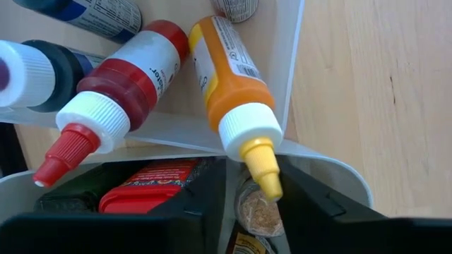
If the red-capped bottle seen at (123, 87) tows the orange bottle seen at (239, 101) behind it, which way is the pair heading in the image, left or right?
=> left
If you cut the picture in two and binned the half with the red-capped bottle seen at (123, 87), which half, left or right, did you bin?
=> left
